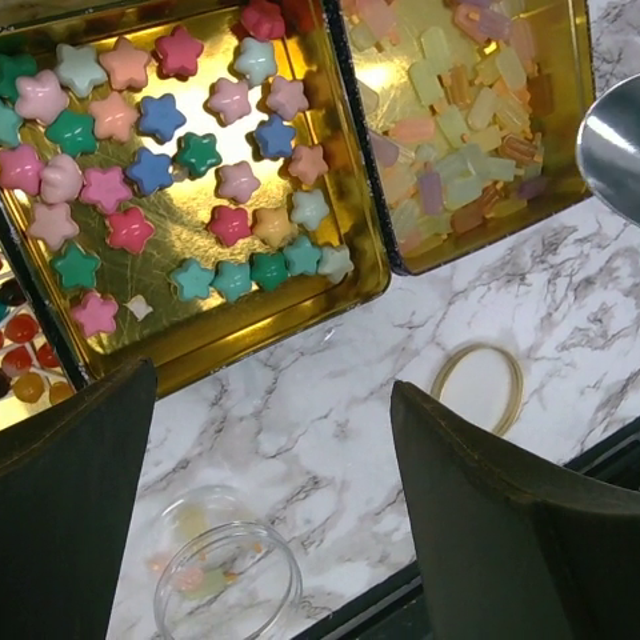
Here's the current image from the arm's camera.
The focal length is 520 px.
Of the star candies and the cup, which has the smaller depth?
the star candies

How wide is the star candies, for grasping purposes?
about 0.9 inches

